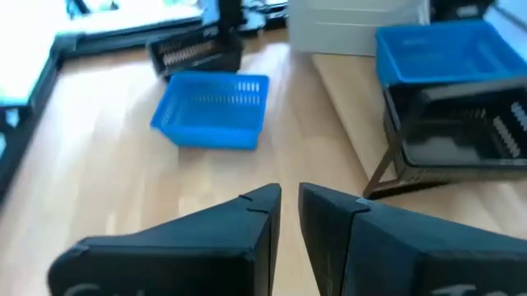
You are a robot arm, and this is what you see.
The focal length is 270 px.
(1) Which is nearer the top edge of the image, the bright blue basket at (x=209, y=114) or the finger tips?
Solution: the bright blue basket at (x=209, y=114)
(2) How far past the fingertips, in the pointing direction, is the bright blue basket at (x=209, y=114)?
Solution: 35.6 centimetres
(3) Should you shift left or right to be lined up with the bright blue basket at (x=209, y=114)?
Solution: left
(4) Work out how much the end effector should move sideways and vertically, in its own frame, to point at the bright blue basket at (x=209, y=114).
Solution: left by 10.9 centimetres / down by 4.2 centimetres
